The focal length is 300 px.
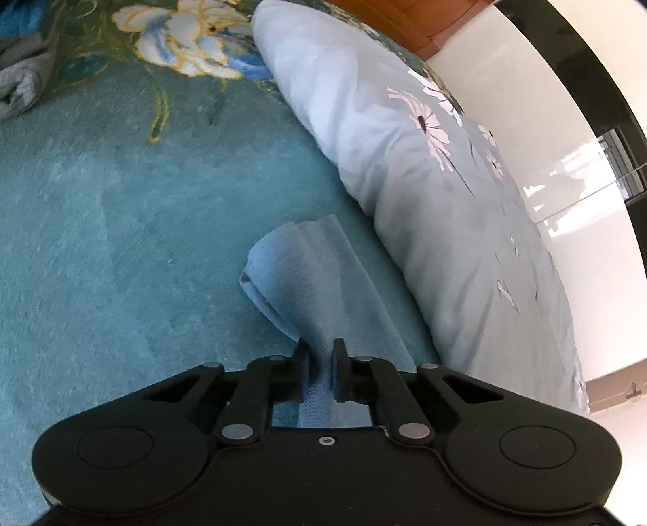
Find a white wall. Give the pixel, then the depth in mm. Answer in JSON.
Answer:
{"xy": [538, 93], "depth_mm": 959}

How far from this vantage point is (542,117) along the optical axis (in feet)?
3.26

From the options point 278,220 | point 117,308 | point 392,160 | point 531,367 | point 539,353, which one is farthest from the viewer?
point 539,353

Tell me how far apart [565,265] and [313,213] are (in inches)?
58.06

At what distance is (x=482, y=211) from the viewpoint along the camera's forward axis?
0.34 metres

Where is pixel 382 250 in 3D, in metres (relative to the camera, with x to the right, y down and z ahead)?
(0.047, -0.016, 0.255)

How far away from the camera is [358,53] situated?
0.25 meters

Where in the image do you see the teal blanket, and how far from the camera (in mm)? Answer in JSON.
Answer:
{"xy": [101, 243], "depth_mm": 112}

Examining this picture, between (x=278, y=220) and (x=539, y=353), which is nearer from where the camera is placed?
(x=278, y=220)

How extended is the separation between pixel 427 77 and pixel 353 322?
101.0cm

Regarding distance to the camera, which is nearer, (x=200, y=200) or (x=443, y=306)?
(x=200, y=200)

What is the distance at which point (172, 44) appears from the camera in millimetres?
185

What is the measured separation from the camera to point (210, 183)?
0.548ft

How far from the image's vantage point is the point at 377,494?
1.64 inches

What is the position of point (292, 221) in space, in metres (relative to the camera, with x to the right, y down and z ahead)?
(-0.024, -0.032, 0.201)

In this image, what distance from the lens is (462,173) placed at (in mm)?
349

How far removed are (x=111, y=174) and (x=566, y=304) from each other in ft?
4.41

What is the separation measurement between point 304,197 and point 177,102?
121 millimetres

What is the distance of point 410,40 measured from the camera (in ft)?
2.82

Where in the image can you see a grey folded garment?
(20, 85)

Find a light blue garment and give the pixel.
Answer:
[311, 279]
